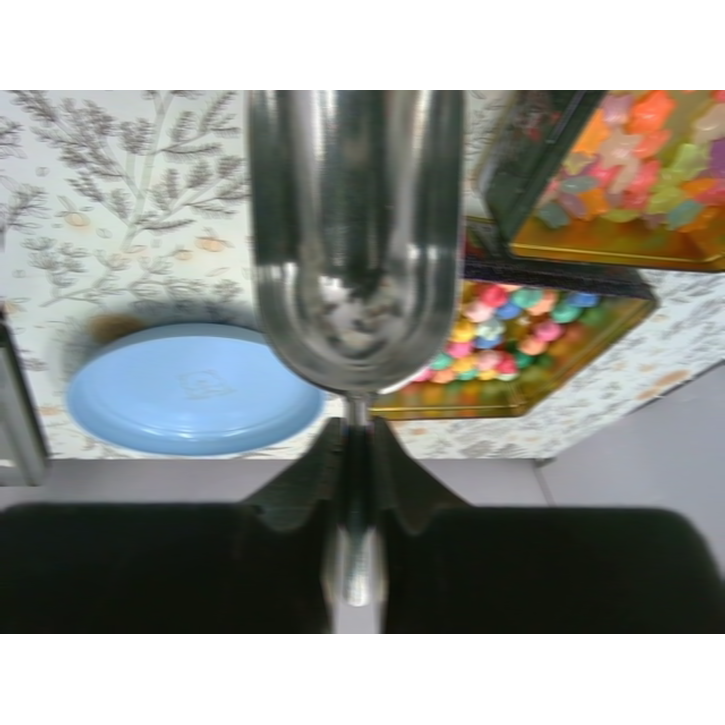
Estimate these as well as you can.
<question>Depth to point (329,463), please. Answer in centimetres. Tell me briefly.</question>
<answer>Approximately 9.8 centimetres.</answer>
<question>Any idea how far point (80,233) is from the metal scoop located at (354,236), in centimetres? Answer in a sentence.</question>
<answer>My estimate is 19.5 centimetres.</answer>
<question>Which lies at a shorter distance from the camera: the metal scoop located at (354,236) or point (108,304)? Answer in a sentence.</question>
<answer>The metal scoop located at (354,236) is closest.</answer>
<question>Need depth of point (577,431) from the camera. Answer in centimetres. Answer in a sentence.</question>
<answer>Point (577,431) sits about 65.7 centimetres away.</answer>
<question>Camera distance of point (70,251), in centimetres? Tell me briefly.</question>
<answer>Close to 24.7 centimetres.</answer>
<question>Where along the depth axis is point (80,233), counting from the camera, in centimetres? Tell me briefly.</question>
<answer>About 23.9 centimetres.</answer>
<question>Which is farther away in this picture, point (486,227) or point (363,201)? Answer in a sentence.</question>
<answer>Point (486,227) is the farther one.</answer>
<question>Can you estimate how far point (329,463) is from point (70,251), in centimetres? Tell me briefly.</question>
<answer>Estimated: 23.3 centimetres.</answer>
